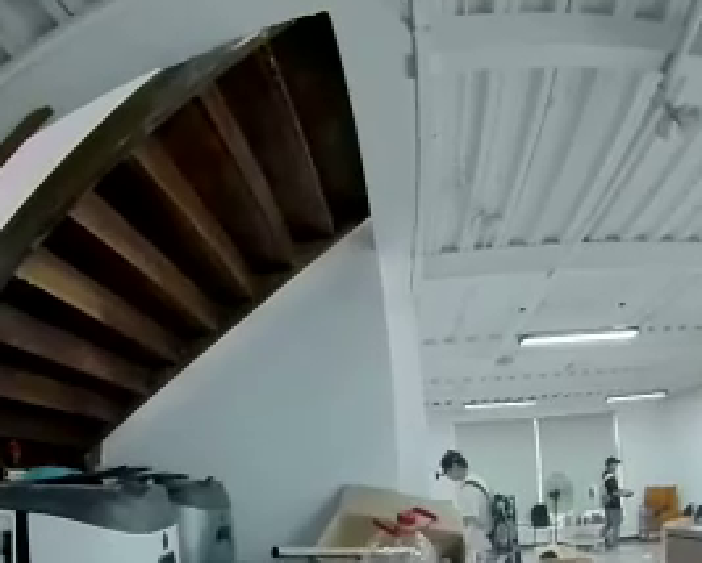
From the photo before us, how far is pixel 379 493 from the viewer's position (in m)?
1.726

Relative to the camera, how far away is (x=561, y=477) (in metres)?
5.386

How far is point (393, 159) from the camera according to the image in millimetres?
1810

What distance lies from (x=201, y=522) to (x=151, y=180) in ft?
4.183

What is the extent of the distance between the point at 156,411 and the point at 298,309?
0.993m

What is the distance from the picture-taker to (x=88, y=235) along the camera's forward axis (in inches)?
46.75

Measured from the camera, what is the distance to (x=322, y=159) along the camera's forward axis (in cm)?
197.4

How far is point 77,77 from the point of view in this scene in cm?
111.4

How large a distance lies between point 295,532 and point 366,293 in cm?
130.6

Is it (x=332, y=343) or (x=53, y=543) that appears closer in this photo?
(x=53, y=543)

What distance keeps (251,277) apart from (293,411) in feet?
2.449

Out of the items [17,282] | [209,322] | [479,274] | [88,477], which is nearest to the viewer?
[88,477]

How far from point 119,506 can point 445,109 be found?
6.535ft

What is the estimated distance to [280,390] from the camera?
6.530 feet

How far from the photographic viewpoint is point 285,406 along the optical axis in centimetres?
195.4

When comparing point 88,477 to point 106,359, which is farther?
point 106,359

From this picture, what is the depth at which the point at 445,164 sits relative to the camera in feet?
7.271

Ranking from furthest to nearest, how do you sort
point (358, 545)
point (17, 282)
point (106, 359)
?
point (106, 359) > point (358, 545) > point (17, 282)

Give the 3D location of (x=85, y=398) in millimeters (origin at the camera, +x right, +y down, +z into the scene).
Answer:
(-1369, 544, 1699)

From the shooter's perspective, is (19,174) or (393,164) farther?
(393,164)

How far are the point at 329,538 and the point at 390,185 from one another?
5.067 ft

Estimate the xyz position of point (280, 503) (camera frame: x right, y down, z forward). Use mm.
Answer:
(-308, 1078, 1730)

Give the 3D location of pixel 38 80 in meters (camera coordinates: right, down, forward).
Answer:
(-0.925, -0.746, 1.063)
